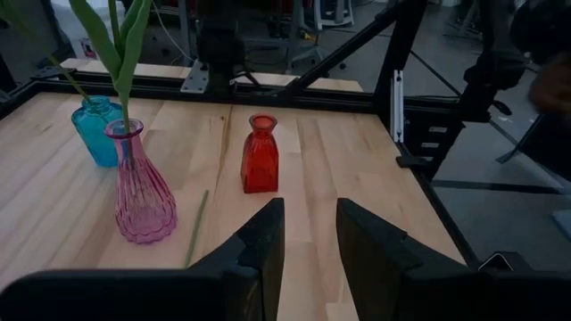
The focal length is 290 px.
1. If the red vase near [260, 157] and the leaf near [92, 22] traded places, would the leaf end up to the left or right of the red vase? Format: JSON
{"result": "right"}
2. With +z pointing forward from the camera, does the leaf have the lesser z coordinate compared with the red vase? Format: JSON
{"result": "yes"}
3. Suppose the gripper picks items starting from the bottom of the frame and working up. Which of the leaf or the red vase does it pick first? Format: JSON
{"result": "the red vase"}
4. Suppose the leaf were placed in the red vase's spot. Would it appear larger in the camera image than it does now? Format: JSON
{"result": "no"}
5. If x-coordinates increased from the right edge toward the left edge, would the leaf have a higher x-coordinate than the red vase? Format: JSON
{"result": "yes"}
